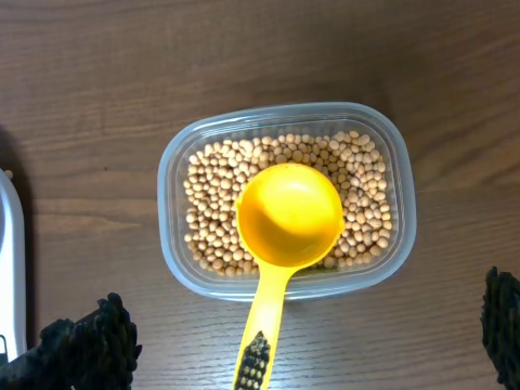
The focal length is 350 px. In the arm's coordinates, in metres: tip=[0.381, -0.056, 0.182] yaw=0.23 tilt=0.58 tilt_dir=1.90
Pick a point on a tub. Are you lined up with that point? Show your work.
Tub: pixel (395, 164)
Where the gripper would land: (309, 279)
Offset right in the picture ≈ 0.054 m
Offset up in the picture ≈ 0.072 m
Picture right, in the arm's axes = (cos(yaw), sin(yaw)) = (cos(0.23), sin(0.23)) = (0.974, 0.228)
Picture up, in the arm's axes = (-sin(yaw), cos(yaw)) = (-0.228, 0.974)
Move = offset right * picture right + offset up * picture up = 0.054 * (0.974, 0.228) + 0.072 * (-0.228, 0.974) = (0.036, 0.082) m
Target = tip + move = (0.381, -0.056) + (0.036, 0.082) = (0.417, 0.026) m
Length of the move = sqrt(0.036^2 + 0.082^2) = 0.090 m
Lined up (within 0.02 m)? 0.090 >= 0.02, so no
